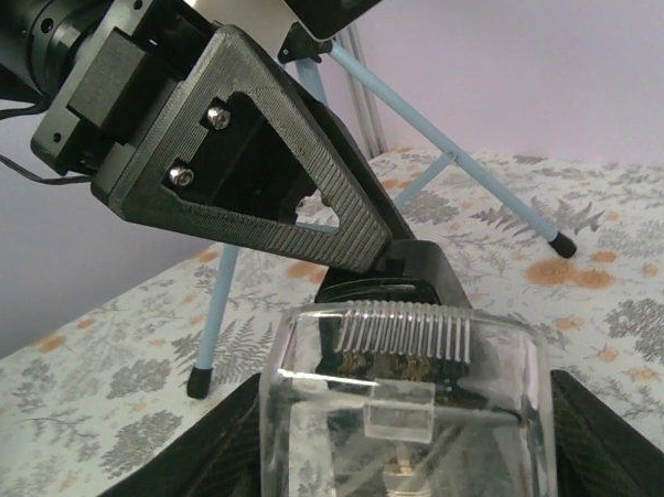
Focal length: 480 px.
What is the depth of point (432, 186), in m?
0.711
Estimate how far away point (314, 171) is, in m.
0.141
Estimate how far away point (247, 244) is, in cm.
14.5
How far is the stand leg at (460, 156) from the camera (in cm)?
45.3
